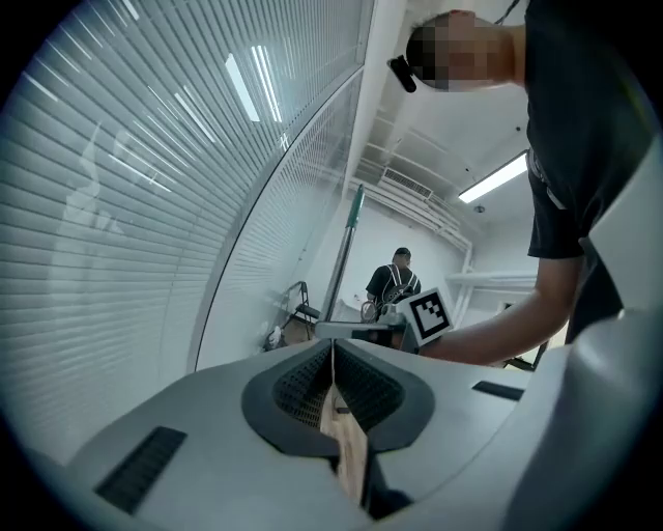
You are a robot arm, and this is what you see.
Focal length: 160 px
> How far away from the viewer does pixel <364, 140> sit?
Maybe 1.931 meters.
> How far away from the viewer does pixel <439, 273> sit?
Maybe 2.951 meters.
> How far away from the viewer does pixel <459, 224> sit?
Maybe 2.533 meters.
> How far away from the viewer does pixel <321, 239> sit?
Maybe 2.504 meters.
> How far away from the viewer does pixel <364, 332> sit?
Maybe 0.207 meters.
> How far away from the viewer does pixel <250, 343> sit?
Maybe 1.067 meters.
